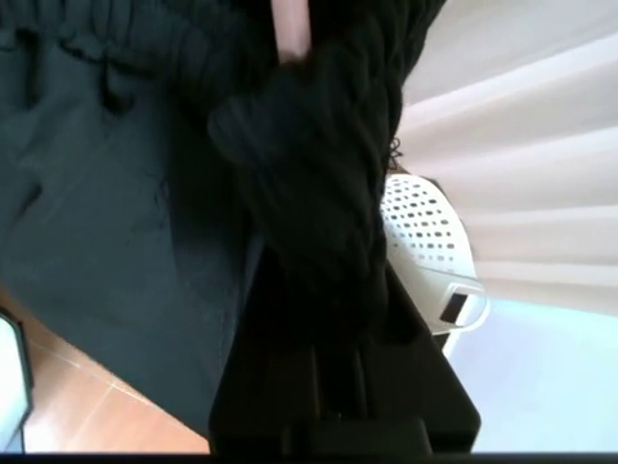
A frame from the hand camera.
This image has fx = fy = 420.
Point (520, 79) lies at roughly 0.618 metres from the camera.
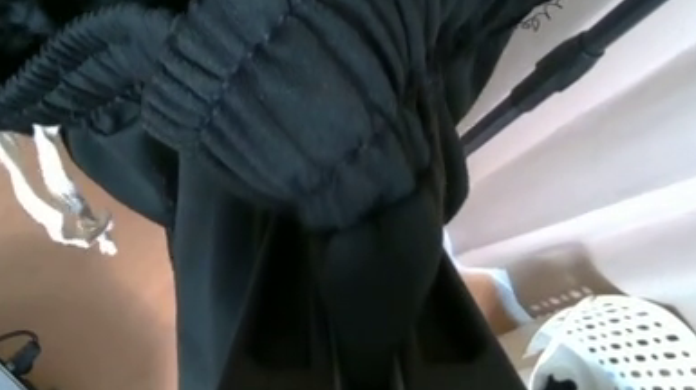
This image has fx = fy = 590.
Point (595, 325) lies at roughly 1.161 metres from the camera.
